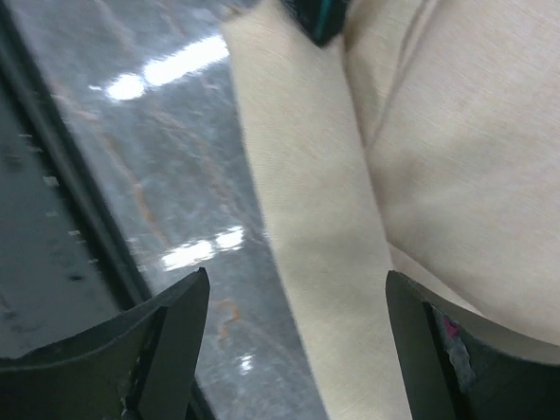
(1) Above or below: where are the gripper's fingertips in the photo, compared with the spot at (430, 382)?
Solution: above
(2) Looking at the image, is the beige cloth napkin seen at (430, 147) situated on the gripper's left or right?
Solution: right
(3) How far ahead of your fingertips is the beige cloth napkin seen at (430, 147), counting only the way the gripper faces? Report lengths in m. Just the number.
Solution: 0.067
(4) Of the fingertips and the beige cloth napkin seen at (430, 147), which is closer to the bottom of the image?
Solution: the fingertips
